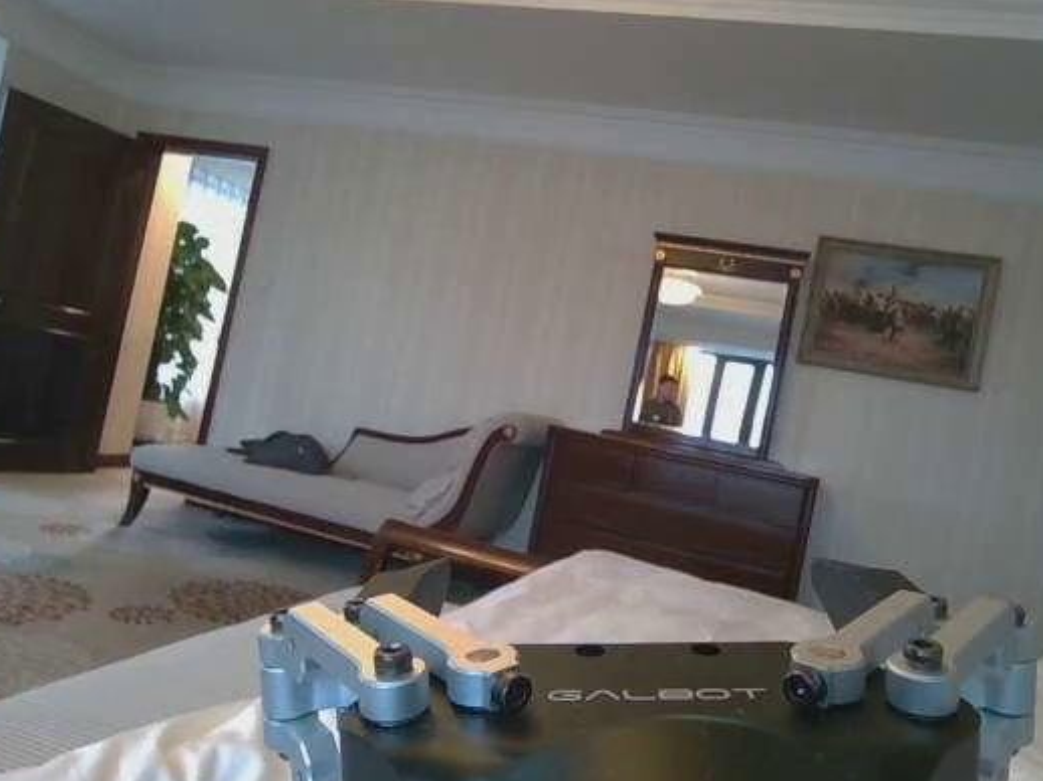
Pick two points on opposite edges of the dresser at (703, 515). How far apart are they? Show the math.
Actual span ≈ 110.1 cm
Endpoints: (540, 488), (806, 533)
Apparent span = √((806 - 540)² + (533 - 488)²) = 270 px
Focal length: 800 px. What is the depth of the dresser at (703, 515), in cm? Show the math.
Depth = focal length · actual span / apparent span = 800 · 110.1 / 270 = 326.2 cm
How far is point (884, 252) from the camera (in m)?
3.522
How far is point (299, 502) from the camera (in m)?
3.341
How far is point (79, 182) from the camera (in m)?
4.222
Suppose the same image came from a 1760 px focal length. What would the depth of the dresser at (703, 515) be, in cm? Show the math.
Depth = focal length · actual span / apparent span = 1760 · 110.1 / 270 = 717.7 cm
